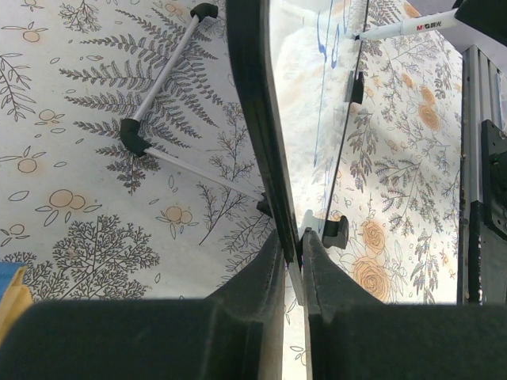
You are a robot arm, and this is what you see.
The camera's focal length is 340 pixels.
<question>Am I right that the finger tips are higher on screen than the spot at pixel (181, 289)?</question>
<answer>Yes.</answer>
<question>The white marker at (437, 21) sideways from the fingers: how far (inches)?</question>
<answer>Roughly 3.6 in right.</answer>
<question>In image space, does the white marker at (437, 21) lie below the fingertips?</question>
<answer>No.</answer>
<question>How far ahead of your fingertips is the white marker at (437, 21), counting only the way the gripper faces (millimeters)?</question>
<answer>Around 148 mm to go.</answer>
